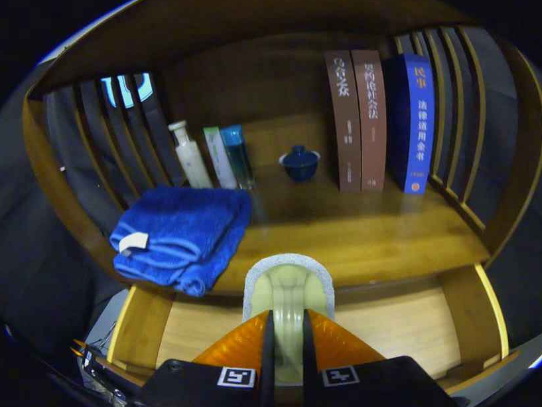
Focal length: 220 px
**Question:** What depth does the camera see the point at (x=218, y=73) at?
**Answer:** 37.3 cm

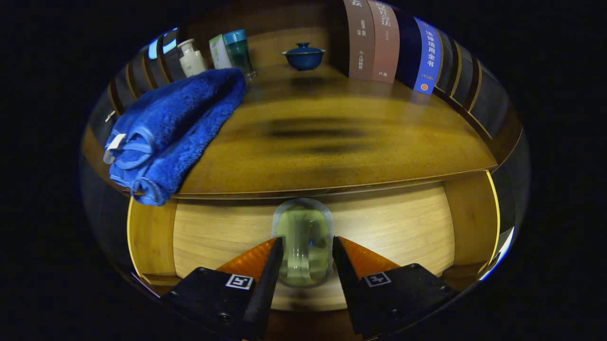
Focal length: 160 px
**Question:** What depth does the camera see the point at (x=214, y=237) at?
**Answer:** 19.1 cm

